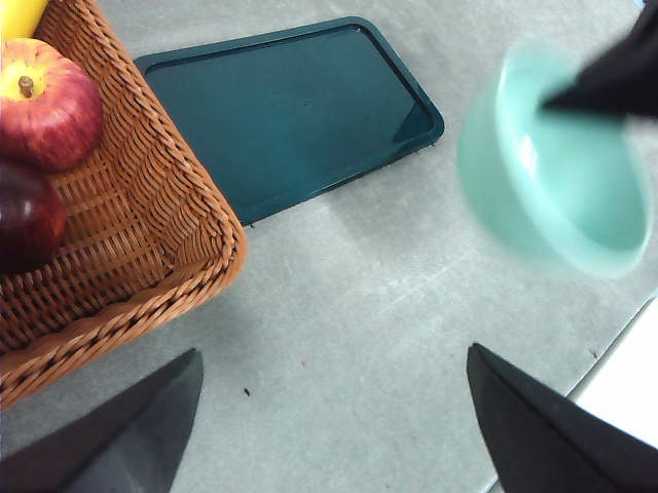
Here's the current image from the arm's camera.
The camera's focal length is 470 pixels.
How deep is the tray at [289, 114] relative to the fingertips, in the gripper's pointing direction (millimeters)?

Something like 323 mm.

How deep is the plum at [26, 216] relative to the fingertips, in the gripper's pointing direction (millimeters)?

Something like 125 mm.

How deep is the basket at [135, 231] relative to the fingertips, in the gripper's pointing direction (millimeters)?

Something like 192 mm.

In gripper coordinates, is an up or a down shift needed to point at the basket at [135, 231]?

Go down.

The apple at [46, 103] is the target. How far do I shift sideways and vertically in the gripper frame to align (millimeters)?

Shift 160 mm left and 55 mm up.

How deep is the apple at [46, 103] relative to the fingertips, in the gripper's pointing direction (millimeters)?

Something like 164 mm.

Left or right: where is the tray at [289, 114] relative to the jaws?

The tray at [289, 114]? left.

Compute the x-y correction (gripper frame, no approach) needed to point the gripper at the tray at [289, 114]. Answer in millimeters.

You'd move 43 mm left and 37 mm up.

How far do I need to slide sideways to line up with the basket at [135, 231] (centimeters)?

Looks like 13.6 cm left.

